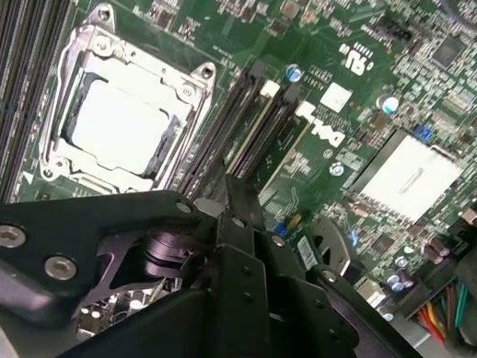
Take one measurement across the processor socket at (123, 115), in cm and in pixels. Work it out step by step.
True size ≈ 7.6 cm
Endpoints: (57, 82), (189, 148)
Apparent size = √((189 - 57)² + (148 - 82)²) = 148 px
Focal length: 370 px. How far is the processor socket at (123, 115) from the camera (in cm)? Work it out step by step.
Depth = focal length · true size / apparent size = 370 · 7.6 / 148 = 19.0 cm
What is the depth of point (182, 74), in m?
0.183
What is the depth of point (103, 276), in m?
0.096
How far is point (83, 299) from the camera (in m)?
0.071
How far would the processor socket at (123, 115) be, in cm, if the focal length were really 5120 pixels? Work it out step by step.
Depth = focal length · true size / apparent size = 5120 · 7.6 / 148 = 262.9 cm
